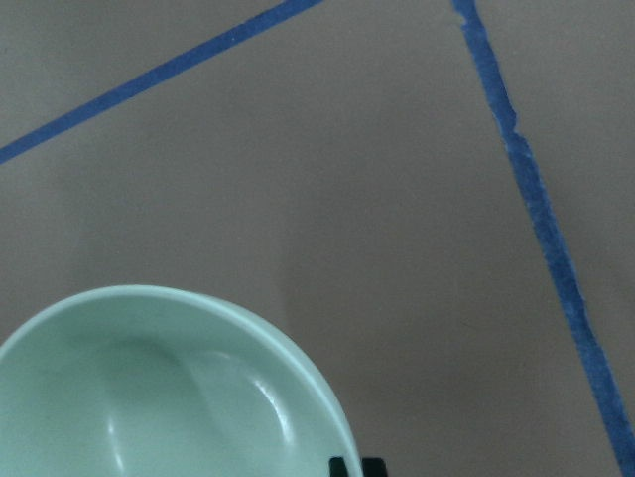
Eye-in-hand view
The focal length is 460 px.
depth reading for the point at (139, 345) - 0.19 metres
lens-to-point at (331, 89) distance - 0.23 metres
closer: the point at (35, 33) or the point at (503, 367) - the point at (503, 367)
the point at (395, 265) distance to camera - 0.22 metres
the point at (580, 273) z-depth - 0.20 metres
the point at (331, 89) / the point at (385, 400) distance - 0.16 metres
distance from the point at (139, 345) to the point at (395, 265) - 0.12 metres
